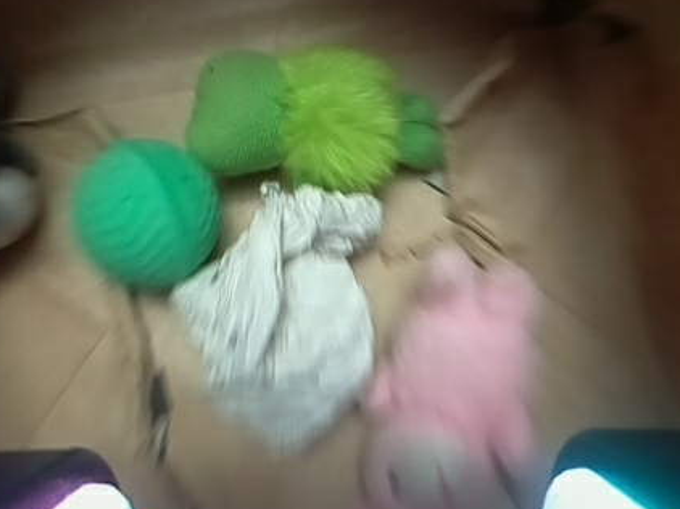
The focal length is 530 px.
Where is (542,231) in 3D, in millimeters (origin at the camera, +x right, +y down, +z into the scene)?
(64, -8, 171)

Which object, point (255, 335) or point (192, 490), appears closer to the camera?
point (255, 335)

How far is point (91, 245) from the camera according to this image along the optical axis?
0.132 meters

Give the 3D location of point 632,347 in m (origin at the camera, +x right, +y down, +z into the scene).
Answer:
(0.092, 0.029, 0.167)

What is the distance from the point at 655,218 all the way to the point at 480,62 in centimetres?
7.5

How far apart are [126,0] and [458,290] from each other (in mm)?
135

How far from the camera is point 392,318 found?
0.166m

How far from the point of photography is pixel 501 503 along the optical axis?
0.155 meters

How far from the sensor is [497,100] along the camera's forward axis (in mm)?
176

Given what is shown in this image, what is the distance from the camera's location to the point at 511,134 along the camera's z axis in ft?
0.578

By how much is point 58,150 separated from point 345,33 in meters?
0.100

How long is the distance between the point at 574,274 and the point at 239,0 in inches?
5.44

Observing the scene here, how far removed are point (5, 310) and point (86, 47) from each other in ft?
0.287

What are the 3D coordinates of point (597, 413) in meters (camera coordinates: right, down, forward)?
(0.080, 0.049, 0.162)

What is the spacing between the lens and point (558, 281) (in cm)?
16.9

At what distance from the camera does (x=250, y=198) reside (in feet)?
0.539

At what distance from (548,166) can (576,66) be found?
0.034m

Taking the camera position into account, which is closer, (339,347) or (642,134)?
(339,347)

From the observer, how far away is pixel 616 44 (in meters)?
0.164

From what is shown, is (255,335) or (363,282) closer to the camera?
(255,335)

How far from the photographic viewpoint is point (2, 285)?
0.515 feet
